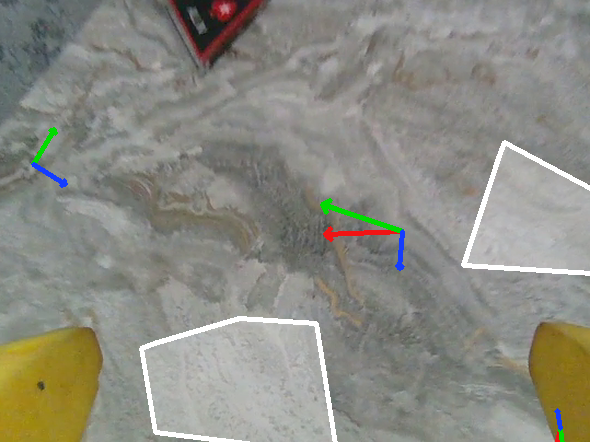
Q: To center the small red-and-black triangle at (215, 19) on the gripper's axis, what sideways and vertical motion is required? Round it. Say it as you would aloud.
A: six centimetres to the left, then five centimetres up
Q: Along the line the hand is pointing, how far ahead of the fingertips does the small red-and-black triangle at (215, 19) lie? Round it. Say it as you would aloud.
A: twenty centimetres
